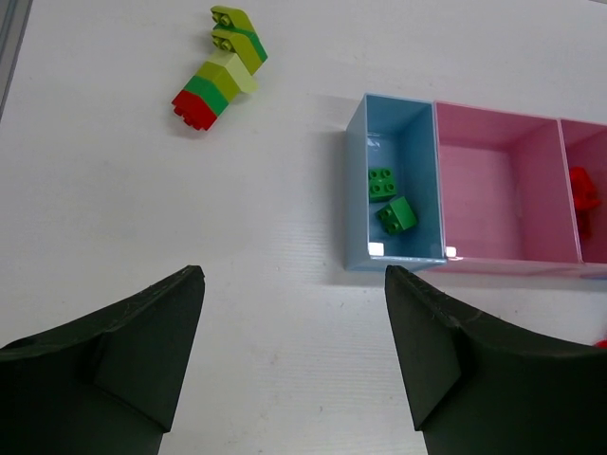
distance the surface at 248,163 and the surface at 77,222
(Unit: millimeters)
Approx. 174 millimeters

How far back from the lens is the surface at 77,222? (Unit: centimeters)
Approx. 35.0 centimeters

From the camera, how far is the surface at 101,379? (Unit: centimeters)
Approx. 7.8 centimeters

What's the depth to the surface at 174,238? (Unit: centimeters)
Approx. 36.3 centimeters

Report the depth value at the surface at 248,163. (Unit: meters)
Approx. 0.397 meters

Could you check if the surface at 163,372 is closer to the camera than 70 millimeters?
No

